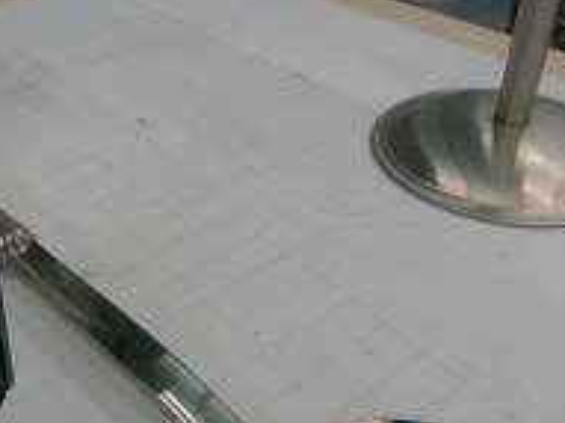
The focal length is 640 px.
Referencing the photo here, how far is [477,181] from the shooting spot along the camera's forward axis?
32.9 centimetres

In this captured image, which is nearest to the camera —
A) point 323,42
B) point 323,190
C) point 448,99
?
point 323,190

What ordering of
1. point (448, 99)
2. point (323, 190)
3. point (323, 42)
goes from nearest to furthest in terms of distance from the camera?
point (323, 190) < point (448, 99) < point (323, 42)

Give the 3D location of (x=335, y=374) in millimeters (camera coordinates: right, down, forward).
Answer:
(19, 60, 237)

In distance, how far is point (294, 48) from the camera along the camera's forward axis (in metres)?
0.492

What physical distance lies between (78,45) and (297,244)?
0.994ft

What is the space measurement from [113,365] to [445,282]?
0.467 ft

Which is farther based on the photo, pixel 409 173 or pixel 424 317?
pixel 409 173

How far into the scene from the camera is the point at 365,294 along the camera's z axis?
27.3cm

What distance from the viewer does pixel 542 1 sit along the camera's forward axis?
0.323 m

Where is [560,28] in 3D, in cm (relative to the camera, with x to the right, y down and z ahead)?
(64.0, -42.3, 154.5)

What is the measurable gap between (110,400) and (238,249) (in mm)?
96

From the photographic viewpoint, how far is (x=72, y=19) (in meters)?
0.554

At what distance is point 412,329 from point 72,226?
0.170 m

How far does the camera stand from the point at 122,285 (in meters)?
0.276

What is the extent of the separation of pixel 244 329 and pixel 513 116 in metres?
0.200

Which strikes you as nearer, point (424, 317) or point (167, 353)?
point (167, 353)

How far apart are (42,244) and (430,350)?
183 millimetres

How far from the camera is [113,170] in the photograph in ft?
1.163

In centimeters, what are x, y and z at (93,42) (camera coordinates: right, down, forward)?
(-15.2, -13.4, 50.8)

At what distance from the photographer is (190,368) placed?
9.40 inches

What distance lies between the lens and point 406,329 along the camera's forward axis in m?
0.256

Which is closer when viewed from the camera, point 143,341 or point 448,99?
point 143,341
